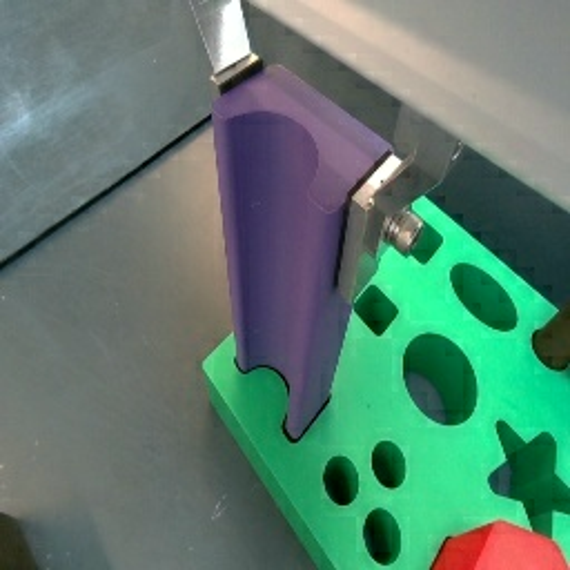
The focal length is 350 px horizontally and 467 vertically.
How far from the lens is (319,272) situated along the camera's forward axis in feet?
0.396

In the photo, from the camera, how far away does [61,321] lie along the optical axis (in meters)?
0.306

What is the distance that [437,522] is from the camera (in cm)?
20.4

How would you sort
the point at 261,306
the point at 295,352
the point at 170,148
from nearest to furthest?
1. the point at 295,352
2. the point at 261,306
3. the point at 170,148

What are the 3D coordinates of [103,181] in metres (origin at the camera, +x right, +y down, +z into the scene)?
(-0.186, -0.083, 0.368)

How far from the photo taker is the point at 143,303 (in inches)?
12.53

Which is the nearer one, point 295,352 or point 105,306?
point 295,352

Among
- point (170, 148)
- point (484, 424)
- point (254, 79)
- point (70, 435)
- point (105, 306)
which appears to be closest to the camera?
point (254, 79)

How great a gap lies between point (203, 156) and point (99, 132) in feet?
0.365

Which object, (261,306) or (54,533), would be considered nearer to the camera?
(261,306)

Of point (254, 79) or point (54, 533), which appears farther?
point (54, 533)

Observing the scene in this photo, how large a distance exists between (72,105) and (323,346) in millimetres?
342

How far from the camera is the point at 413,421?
23.0 cm

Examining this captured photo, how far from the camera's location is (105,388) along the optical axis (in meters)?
0.282

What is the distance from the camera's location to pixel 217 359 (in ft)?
0.799

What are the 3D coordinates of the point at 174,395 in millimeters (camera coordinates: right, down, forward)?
(-84, 68, 282)

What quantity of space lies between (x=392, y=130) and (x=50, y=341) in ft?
1.247

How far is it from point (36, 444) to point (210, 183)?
0.795ft

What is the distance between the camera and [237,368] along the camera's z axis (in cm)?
24.2

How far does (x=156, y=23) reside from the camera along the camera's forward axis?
40.0 cm

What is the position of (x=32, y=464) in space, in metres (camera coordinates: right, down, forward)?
(-0.182, 0.100, 0.254)

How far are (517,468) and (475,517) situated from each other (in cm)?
7.9

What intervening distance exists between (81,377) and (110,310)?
50 millimetres
